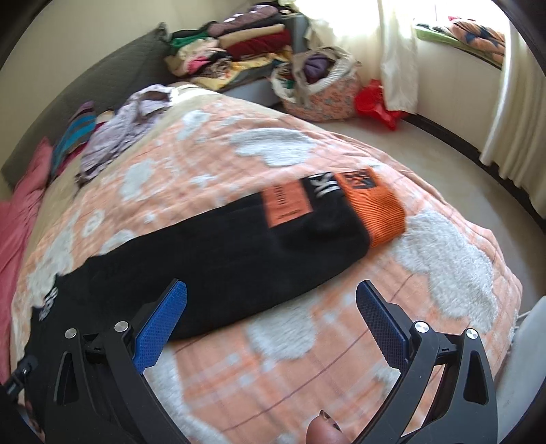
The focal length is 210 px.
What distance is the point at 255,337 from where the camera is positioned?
138mm

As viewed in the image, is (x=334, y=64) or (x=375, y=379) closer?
(x=375, y=379)

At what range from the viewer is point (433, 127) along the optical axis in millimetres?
921

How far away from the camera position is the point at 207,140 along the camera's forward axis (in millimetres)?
347

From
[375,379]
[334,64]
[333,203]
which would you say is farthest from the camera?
[334,64]

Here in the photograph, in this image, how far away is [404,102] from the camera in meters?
0.900

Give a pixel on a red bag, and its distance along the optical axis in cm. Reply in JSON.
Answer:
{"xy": [375, 102], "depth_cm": 97.0}

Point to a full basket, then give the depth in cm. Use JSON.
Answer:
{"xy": [321, 85], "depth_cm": 97.2}

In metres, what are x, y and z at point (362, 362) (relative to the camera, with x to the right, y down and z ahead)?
(0.064, 0.097, 0.114)

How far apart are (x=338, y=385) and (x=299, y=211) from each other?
0.149 meters

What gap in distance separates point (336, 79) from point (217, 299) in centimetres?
124.2

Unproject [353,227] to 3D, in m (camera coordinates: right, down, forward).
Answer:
(0.064, 0.003, 0.156)

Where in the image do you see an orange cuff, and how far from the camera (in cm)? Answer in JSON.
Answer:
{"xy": [379, 208], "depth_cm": 16.0}

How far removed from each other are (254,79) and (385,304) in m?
1.580

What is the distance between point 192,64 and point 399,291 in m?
1.598

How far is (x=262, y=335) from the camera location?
5.45 inches

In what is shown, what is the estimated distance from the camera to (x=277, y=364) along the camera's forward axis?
0.124m

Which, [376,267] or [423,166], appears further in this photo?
[423,166]

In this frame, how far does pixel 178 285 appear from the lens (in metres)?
0.102

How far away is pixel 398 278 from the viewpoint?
0.144m
